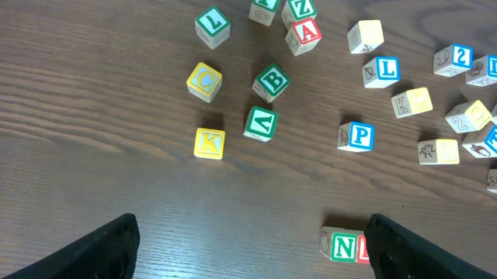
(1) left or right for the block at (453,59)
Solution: Should be right.
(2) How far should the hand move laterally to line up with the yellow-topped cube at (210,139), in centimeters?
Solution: Just about 4 centimeters to the left.
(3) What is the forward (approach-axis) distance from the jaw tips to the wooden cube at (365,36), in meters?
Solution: About 0.26 meters along the axis.
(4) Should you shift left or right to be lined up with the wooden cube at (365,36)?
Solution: Going by the photo, right.
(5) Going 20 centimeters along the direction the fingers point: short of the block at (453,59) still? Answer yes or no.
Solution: Yes
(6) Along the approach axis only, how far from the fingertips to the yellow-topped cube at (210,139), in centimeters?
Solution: About 17 centimeters.
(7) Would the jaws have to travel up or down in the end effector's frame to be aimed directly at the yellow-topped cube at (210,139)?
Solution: You'd move down.
